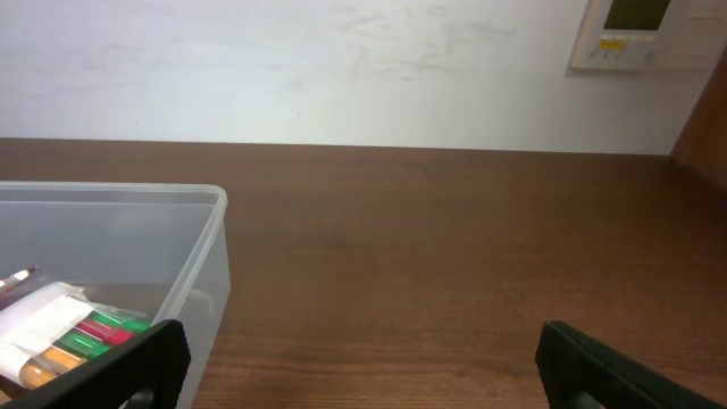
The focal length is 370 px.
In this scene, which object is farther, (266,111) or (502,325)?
(266,111)

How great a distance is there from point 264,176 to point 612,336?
17.32 inches

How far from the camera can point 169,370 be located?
8.6 cm

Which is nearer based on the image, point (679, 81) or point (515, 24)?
point (515, 24)

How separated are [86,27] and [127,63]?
66 mm

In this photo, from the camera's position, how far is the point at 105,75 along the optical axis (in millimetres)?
571

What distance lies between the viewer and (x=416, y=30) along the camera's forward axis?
1.811 ft

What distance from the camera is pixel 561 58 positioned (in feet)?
1.881

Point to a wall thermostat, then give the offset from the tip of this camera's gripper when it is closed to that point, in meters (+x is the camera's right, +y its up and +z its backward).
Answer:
(642,33), offset (0.428, 0.292, -0.458)

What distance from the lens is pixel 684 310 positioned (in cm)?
33.5

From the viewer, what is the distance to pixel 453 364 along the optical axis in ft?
0.921

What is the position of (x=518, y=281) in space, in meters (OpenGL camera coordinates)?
(0.156, -0.076, -0.361)

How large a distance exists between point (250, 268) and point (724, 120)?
736mm

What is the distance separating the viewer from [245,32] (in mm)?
547

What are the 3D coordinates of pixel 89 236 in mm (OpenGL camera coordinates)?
(-227, -28, -306)

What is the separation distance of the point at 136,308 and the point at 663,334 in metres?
0.450

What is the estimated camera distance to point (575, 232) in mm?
436
